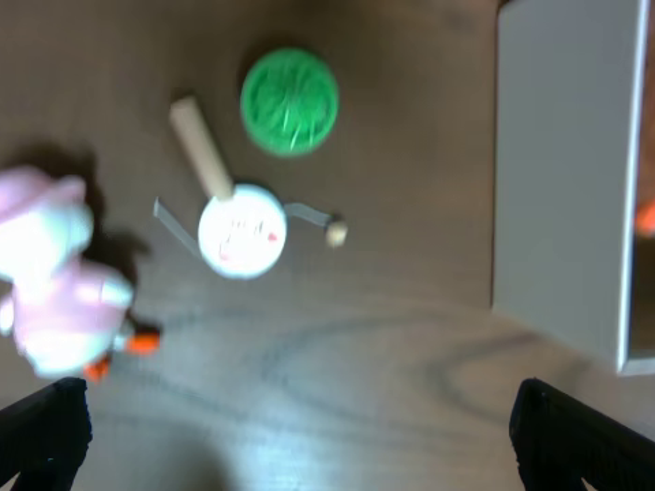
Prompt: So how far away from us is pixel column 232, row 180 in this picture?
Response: Pixel column 232, row 180 sits about 25.4 cm away.

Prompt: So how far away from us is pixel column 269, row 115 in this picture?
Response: Pixel column 269, row 115 sits about 22.8 cm away.

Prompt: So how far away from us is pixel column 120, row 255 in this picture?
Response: Pixel column 120, row 255 sits about 24.7 cm away.

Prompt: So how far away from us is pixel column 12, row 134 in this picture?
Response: Pixel column 12, row 134 sits about 22.7 cm away.

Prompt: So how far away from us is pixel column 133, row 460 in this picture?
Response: Pixel column 133, row 460 sits about 26.4 cm away.

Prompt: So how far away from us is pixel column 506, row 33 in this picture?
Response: Pixel column 506, row 33 sits about 26.8 cm away.

